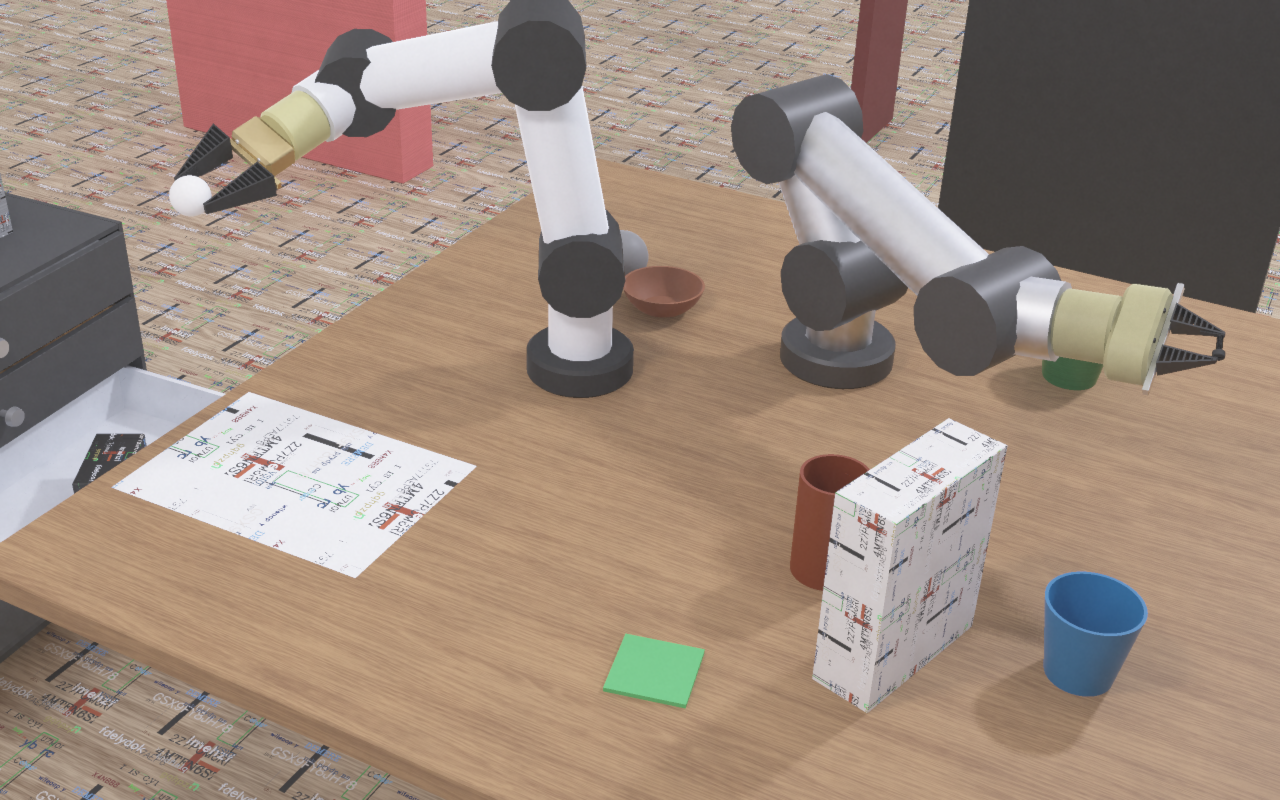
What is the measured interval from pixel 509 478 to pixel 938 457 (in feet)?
1.58

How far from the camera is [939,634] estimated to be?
1268 millimetres

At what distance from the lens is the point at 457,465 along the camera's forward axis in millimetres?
1510

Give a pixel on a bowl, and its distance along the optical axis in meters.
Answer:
(663, 290), 1.840 meters

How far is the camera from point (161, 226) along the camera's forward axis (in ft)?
11.08

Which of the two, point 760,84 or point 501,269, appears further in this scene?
point 760,84

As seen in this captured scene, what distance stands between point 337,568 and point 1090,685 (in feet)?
2.23

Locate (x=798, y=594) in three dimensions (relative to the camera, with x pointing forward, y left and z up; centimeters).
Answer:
(134.9, -14.7, -18.0)

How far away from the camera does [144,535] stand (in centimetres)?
139.4

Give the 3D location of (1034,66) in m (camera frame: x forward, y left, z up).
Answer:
(2.782, -0.753, 0.636)

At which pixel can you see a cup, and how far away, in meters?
(1083, 650), 1.210 meters

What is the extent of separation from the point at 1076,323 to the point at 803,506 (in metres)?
0.31

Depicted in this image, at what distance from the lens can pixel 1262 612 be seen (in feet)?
4.42

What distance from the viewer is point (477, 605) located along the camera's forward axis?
1.32 metres

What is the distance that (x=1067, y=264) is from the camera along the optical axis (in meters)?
2.93

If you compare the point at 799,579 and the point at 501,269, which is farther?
the point at 501,269

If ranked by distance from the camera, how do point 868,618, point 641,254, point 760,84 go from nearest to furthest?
1. point 868,618
2. point 641,254
3. point 760,84

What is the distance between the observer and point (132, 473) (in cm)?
148.0

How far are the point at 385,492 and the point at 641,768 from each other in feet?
1.47
